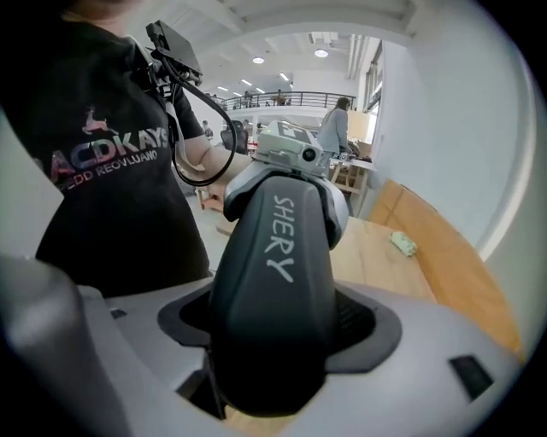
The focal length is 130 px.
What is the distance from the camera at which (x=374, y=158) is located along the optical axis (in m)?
1.58

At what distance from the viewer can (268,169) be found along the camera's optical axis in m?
0.14

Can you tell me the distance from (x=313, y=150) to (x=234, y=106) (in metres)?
6.67

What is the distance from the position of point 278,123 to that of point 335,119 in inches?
58.91

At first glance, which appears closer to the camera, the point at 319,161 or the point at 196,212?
the point at 319,161

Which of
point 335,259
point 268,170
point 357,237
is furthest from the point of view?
point 357,237

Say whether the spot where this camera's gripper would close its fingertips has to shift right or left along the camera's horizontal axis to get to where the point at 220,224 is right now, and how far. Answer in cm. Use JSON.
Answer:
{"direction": "left", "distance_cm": 69.3}

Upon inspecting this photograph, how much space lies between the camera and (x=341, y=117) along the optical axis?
3.629 feet

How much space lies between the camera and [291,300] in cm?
6.9

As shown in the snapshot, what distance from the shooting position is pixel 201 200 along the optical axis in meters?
1.96

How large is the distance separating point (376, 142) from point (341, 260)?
7.355 feet

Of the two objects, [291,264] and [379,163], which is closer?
[291,264]

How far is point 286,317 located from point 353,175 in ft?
7.76

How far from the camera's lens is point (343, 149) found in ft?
4.40

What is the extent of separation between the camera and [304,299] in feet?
0.23

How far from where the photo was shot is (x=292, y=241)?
9.2cm

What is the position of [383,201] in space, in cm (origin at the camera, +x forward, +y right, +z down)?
(102.9, 107.4, -14.6)

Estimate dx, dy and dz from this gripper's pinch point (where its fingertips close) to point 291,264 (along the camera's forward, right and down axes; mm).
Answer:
(-24, 19, -21)

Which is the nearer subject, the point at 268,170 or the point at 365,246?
the point at 268,170

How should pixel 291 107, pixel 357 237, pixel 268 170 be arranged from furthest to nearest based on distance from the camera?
1. pixel 291 107
2. pixel 357 237
3. pixel 268 170

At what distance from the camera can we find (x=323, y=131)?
1.28m

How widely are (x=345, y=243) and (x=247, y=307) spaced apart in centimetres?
63.8

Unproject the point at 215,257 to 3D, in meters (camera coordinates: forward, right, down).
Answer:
(1.300, -0.631, 0.445)

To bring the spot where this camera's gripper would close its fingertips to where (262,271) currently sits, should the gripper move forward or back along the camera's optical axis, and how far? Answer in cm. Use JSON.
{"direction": "back", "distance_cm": 2.8}

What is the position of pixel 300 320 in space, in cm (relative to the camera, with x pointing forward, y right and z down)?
(6.2, 1.6, 6.1)

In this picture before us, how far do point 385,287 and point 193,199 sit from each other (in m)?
2.85

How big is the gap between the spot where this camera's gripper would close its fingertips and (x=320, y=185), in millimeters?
118
